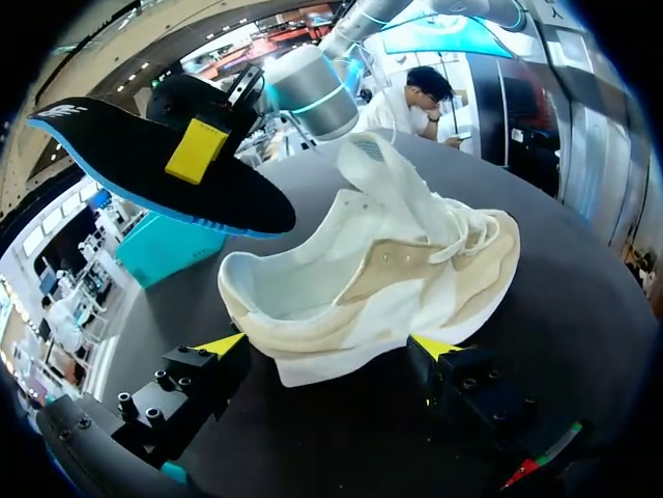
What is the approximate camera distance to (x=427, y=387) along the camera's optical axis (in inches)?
2.97

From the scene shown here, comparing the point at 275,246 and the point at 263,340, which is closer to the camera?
the point at 263,340

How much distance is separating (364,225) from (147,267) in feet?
1.74

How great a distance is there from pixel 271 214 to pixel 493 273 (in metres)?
0.17

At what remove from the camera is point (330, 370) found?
0.16m

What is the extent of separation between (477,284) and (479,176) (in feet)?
1.09

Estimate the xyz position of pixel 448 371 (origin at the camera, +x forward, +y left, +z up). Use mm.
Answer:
(63, -43, -43)

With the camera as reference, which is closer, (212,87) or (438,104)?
(212,87)

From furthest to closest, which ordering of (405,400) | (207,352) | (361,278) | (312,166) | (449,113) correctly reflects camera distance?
(449,113), (312,166), (405,400), (361,278), (207,352)

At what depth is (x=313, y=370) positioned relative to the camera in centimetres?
15.8

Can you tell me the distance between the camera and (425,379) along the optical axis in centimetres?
7.9

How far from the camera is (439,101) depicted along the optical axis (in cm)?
84.8

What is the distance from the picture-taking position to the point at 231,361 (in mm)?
80

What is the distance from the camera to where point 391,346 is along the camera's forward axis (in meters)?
0.16

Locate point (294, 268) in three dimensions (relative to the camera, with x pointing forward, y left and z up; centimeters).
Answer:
(18.3, 2.9, -1.2)

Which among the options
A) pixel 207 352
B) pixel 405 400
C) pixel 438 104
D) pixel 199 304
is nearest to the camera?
pixel 207 352

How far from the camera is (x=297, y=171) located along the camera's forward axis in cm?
68.3

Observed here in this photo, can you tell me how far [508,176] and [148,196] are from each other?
1.744ft

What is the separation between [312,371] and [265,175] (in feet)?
2.56

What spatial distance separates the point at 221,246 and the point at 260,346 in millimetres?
355

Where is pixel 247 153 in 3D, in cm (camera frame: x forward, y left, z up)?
(228.1, 97.7, 119.9)

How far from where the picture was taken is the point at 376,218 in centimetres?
17.5
